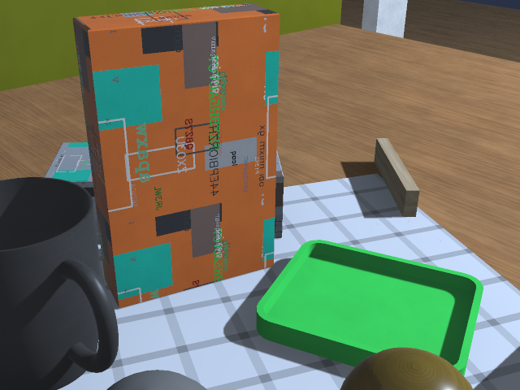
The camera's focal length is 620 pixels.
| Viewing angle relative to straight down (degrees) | 63 |
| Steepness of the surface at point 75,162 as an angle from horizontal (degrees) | 0 |
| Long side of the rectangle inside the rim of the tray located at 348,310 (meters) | 0.119 |
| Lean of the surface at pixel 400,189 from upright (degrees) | 1 |
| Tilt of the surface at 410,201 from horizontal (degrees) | 90 |
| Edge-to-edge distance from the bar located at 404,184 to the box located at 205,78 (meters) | 0.134 |
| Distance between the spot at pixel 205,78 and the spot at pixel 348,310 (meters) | 0.173 |
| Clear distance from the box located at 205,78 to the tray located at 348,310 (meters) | 0.016 |
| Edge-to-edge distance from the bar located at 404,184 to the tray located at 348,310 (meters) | 0.088 |
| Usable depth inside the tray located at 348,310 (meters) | 0.010 |
